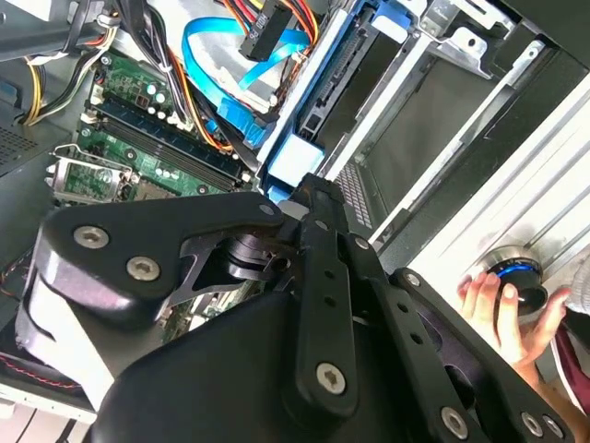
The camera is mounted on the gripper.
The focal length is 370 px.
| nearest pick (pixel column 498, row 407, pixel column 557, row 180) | pixel column 498, row 407 |
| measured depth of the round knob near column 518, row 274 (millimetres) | 397 |
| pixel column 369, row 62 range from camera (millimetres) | 177 |
